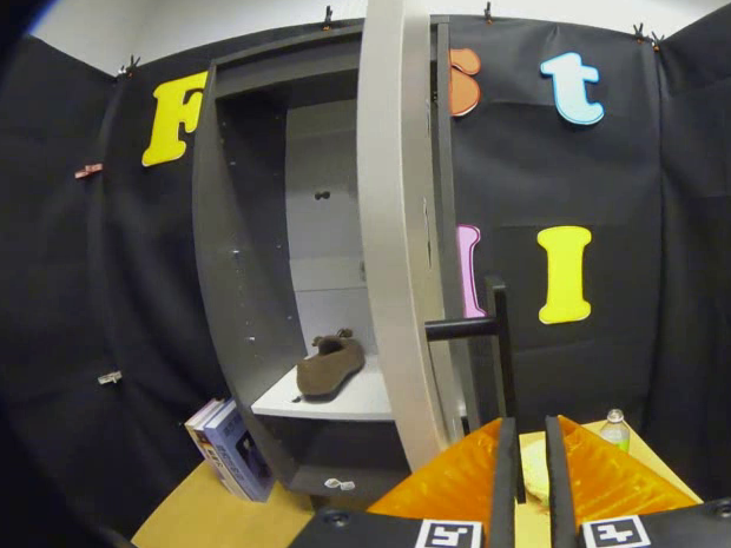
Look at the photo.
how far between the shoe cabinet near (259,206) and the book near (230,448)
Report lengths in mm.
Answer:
547
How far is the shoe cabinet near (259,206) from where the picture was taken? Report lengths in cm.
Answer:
72
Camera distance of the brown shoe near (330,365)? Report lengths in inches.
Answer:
25
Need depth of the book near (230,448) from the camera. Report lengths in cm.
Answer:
70
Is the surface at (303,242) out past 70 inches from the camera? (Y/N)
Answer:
N
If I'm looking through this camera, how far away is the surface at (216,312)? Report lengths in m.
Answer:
0.56
